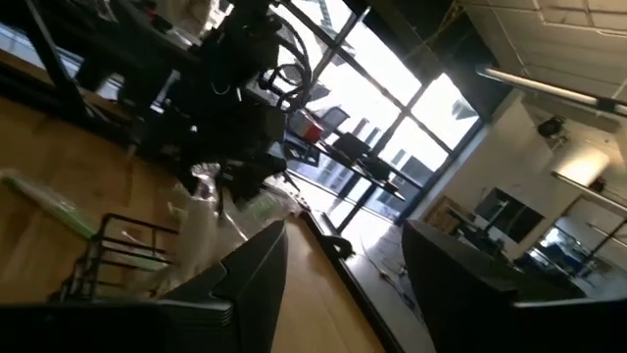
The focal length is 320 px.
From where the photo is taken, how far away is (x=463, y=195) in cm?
476.4

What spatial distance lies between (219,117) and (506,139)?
5170 millimetres

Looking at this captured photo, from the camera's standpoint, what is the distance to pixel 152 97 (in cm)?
86.8

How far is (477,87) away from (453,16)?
107.6 centimetres

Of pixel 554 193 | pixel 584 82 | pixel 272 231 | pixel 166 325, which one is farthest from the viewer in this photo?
pixel 554 193

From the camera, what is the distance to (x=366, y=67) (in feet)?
12.605

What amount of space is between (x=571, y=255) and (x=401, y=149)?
8.606ft

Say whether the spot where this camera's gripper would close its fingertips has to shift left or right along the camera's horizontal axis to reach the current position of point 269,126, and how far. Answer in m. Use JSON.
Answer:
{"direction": "left", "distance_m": 0.065}

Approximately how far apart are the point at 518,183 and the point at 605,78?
1729 millimetres

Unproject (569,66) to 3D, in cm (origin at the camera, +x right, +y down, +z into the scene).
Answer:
(280.0, -122.6, 350.8)

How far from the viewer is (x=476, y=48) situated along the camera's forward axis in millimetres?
4028

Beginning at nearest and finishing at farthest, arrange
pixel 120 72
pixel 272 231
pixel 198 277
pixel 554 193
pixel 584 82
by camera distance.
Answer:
pixel 198 277
pixel 272 231
pixel 120 72
pixel 584 82
pixel 554 193

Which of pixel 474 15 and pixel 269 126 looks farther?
pixel 474 15

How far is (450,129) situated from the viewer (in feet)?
15.250

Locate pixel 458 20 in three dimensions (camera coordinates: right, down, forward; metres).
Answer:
(1.664, -1.873, 3.782)

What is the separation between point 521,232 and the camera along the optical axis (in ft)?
10.619

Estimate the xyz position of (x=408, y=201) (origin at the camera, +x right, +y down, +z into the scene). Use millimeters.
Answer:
(1372, 401, 4926)

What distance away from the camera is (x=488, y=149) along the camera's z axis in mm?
4671

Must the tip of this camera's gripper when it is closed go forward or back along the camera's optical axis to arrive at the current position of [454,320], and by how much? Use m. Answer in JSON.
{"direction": "back", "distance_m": 0.036}

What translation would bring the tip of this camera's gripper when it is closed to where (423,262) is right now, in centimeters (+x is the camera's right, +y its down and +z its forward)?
(1.8, 0.5, -2.2)

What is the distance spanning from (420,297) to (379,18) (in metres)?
4.038

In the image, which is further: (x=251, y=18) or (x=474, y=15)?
(x=474, y=15)

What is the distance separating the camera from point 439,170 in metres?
4.885

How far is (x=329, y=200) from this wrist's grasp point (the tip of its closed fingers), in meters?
3.786

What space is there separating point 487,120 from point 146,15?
482.1 cm

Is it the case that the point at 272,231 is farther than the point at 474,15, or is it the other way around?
the point at 474,15

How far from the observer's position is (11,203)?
1.031ft
